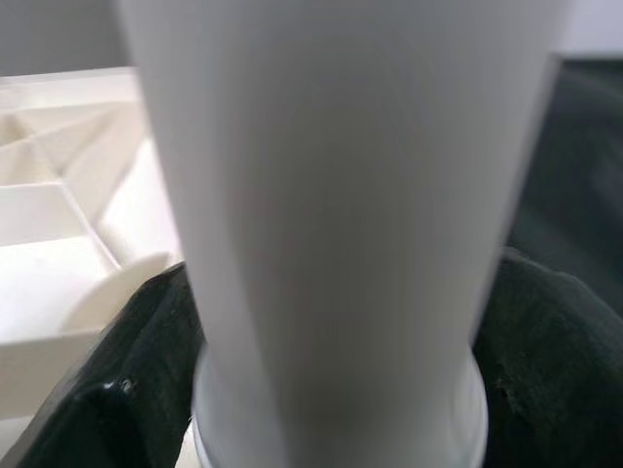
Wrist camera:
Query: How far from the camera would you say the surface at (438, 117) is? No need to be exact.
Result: 0.05 m
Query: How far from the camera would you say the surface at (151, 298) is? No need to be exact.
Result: 0.07 m
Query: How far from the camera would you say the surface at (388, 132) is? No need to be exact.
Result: 0.05 m
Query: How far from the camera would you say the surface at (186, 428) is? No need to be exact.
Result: 0.07 m
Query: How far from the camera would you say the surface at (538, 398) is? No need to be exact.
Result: 0.06 m
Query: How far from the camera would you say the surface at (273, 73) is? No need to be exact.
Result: 0.05 m
